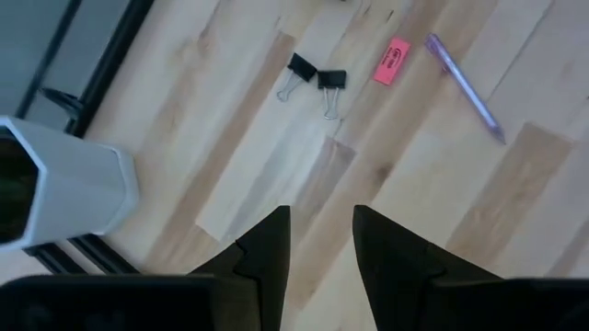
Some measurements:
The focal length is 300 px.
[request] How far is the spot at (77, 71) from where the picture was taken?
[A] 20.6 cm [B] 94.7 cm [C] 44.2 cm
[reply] C
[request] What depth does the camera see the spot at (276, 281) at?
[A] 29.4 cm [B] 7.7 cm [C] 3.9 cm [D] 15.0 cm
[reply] B
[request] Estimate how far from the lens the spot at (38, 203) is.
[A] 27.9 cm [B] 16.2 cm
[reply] A
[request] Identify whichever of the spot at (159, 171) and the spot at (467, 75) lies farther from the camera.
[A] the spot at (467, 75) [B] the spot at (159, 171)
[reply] B
